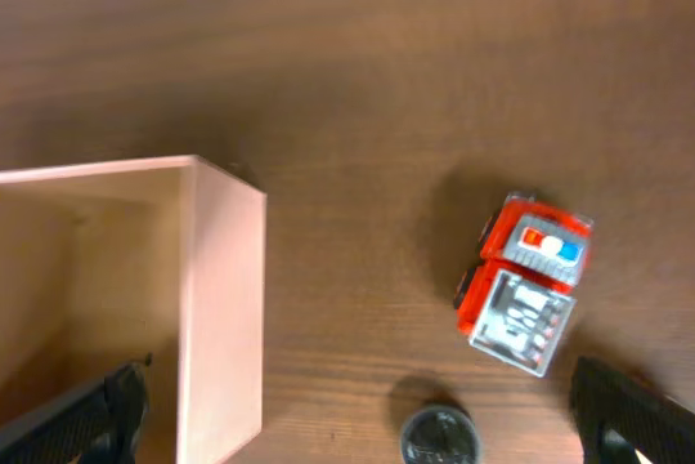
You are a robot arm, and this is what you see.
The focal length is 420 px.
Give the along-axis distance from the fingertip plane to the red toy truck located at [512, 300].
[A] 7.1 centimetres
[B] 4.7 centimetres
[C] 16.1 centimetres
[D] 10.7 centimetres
[D]

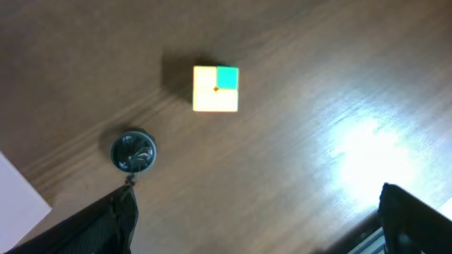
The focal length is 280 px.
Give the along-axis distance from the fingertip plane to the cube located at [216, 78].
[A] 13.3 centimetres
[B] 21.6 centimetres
[B]

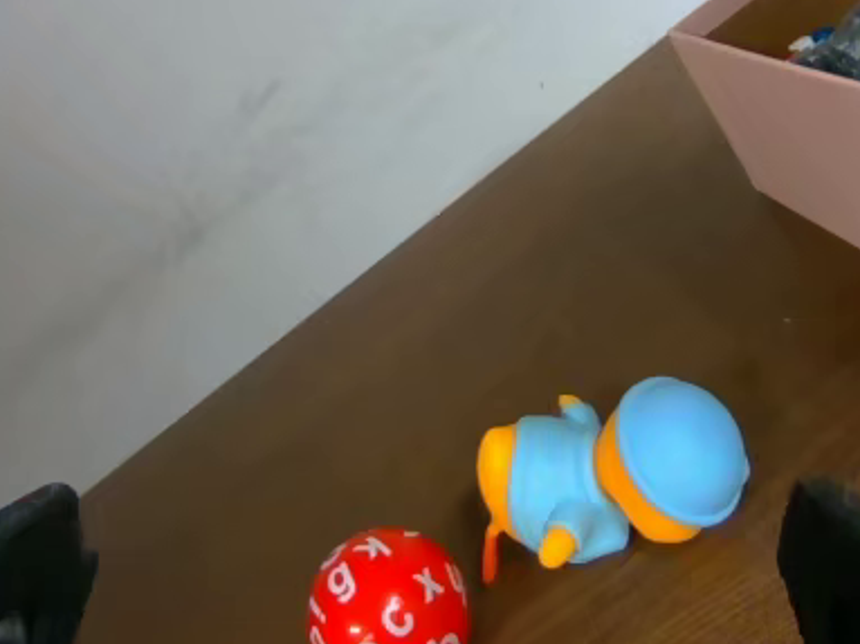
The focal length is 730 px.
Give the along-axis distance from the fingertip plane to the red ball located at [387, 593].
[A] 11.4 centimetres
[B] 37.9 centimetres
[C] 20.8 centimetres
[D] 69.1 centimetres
[A]

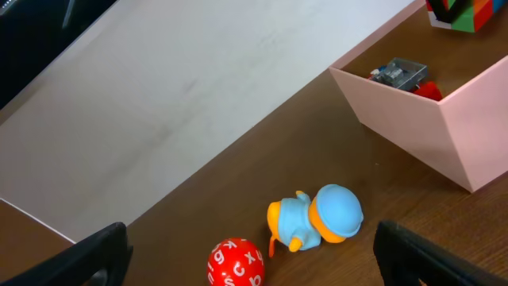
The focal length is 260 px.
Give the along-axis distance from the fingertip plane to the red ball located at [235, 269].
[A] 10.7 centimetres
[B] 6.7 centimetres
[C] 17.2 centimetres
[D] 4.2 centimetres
[A]

